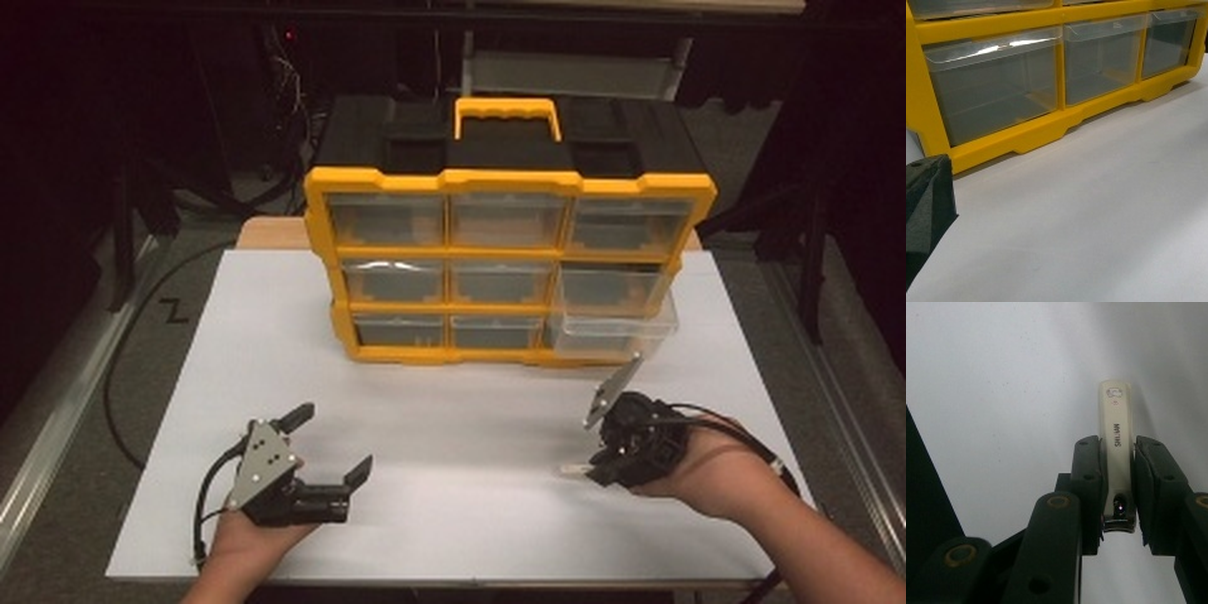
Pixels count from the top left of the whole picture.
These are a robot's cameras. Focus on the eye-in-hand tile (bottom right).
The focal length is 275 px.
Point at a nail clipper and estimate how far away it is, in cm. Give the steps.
Pixel: (1115, 447)
Opposite edges: (1114, 380), (1120, 529)
Apparent size = √((1120 - 1114)² + (529 - 380)²) = 149 px
Real size ≈ 5.5 cm
Distance = focal length × real size / apparent size = 275 × 5.5 / 149 = 10.2 cm
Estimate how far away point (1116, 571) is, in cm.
16.0
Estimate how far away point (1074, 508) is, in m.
0.068
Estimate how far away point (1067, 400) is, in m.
0.158
